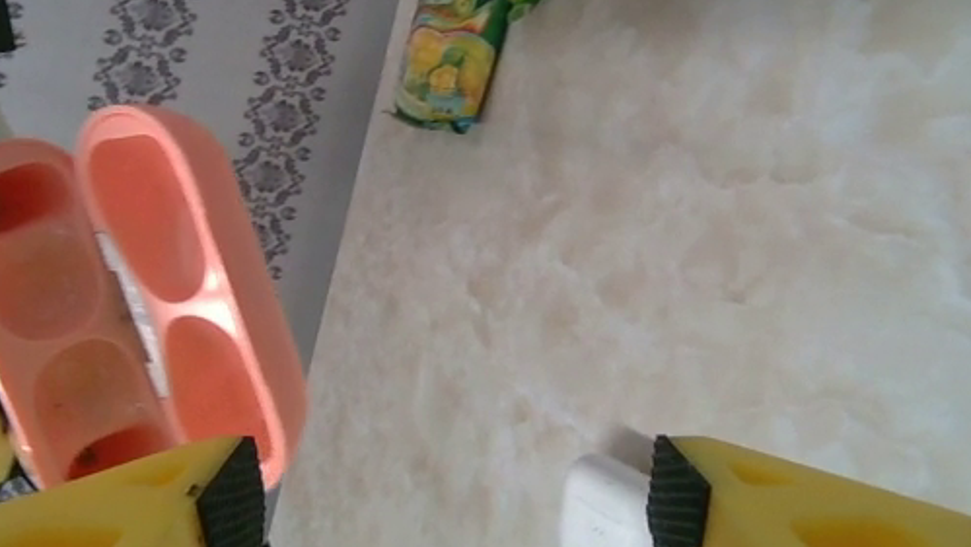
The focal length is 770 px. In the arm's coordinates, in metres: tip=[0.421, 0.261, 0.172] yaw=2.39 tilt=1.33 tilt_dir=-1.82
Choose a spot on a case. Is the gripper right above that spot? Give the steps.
Case: at (121, 275)
Going straight down, the gripper lands: right of the image
Gap right in the image ≈ -0.034 m
Gap up in the image ≈ 0.033 m
Image right, in the arm's axes = (cos(yaw), sin(yaw)) = (cos(2.39), sin(2.39)) = (-0.731, 0.683)
Image up, in the arm's axes = (-sin(yaw), cos(yaw)) = (-0.683, -0.731)
Move = gap right · image right + gap up · image up = -0.034 · (-0.731, 0.683) + 0.033 · (-0.683, -0.731) = (0.002, -0.047) m
New position = tip + move = (0.421, 0.261) + (0.002, -0.047) = (0.423, 0.214) m
Length of the move = √(0.002² + (-0.047)²) = 0.047 m
Lined up (within 0.02 m)? 0.047 ≥ 0.02, so no
